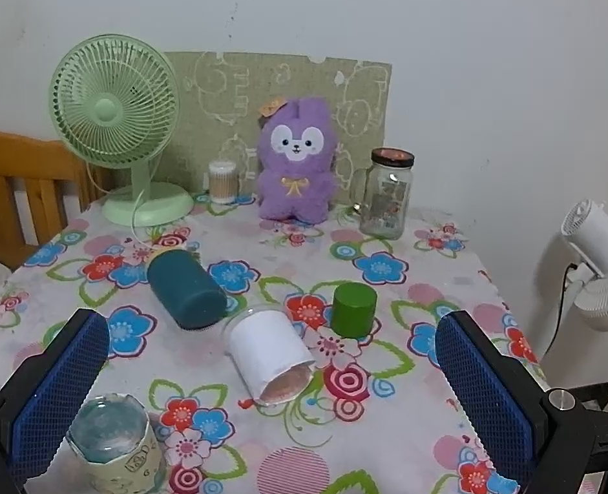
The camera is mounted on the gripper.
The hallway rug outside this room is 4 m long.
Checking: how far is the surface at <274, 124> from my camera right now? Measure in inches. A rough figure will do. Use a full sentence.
Along the camera's viewing axis, the surface at <274, 124> is 27 inches out.

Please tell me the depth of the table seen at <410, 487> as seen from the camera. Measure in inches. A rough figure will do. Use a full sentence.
From the viewpoint of this photo, the table seen at <410, 487> is 11 inches away.

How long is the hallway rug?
4 m long.

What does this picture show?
It shows a table with a flowered cloth, holding a fan, a stuffed toy, a glass jar and several other items, seen from between two gripper fingers.

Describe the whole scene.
A table covered with a colourful floral cloth stands against a pale wall, with a wooden chair at the left. Toward the back are a fan, a plush toy and a mug-shaped glass jar, while several cylindrical objects sit nearer the camera. The dark fingers of a gripper reach in from both sides, and part of a white device is visible at the right.

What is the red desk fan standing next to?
The desk fan is light green, not red, and it stands near a small container of cotton swabs.

